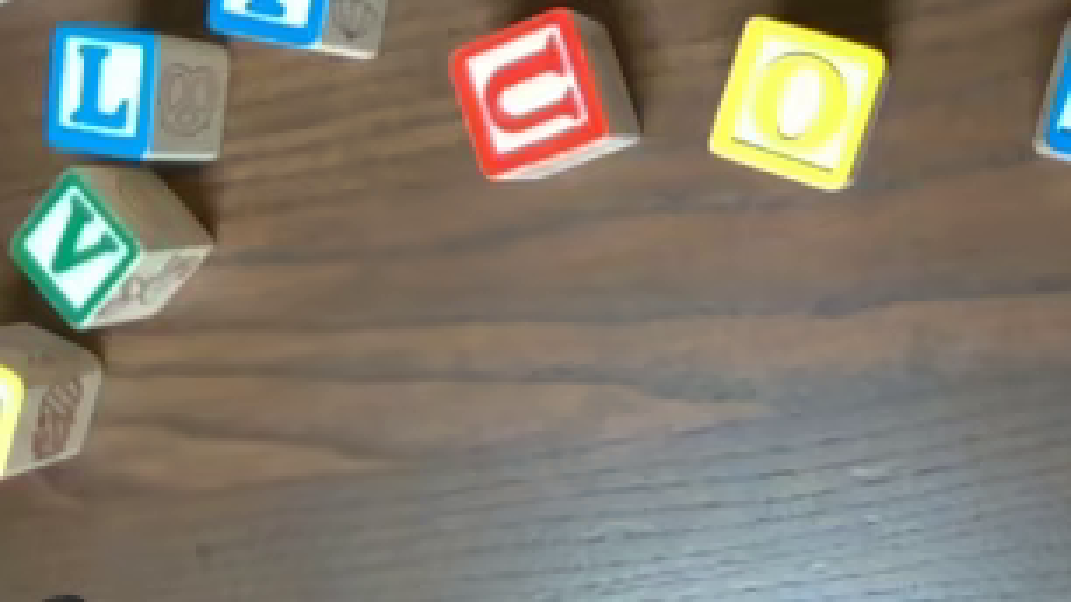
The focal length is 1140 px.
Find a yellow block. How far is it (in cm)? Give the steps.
Location: (803, 89)
Edge pixels: (730, 83), (871, 126)
Size in the image = √((871 - 730)² + (126 - 83)²) = 147 px
Real size ≈ 3.0 cm
Depth = focal length · real size / size in the image = 1140 · 3.0 / 147 = 23.3 cm
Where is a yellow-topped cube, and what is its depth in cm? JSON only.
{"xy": [8, 383], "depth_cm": 28.7}
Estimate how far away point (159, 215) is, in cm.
29.1
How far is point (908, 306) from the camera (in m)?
0.260
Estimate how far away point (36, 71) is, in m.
0.315
